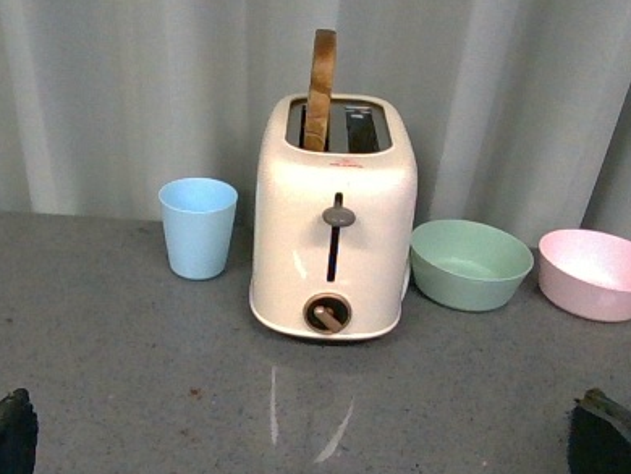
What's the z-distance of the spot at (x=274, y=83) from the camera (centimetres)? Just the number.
69.2
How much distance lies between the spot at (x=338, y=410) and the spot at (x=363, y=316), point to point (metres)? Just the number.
0.085
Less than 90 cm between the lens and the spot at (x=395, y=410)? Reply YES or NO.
YES.
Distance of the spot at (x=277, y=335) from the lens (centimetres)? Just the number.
58.3
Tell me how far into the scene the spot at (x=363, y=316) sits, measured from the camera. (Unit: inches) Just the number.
21.6
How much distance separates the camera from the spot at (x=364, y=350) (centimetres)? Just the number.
57.7
